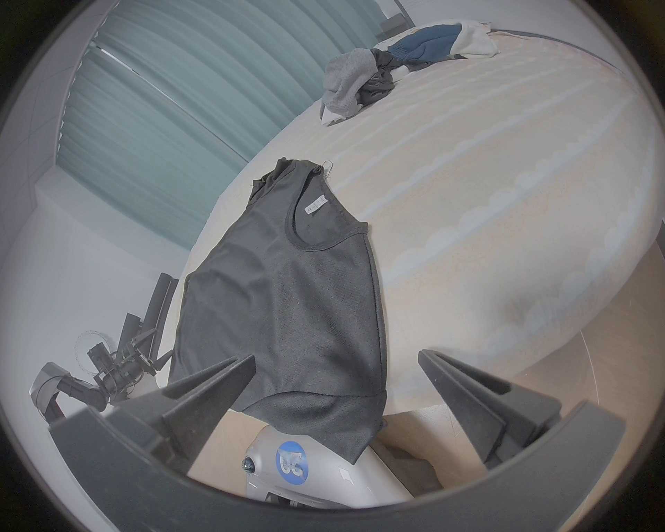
Tell me how far it is between the point at (x=367, y=223) and the point at (x=428, y=386). Use millimetres. Leave out the unit.
138
Tell me how far it is between the point at (x=365, y=371) and the point at (x=230, y=304). Use millimetres. Leave out the unit.
239
Tell me how far it is between the point at (x=455, y=269) and the point at (x=381, y=110). Use millimetres. Leave out the unit.
351
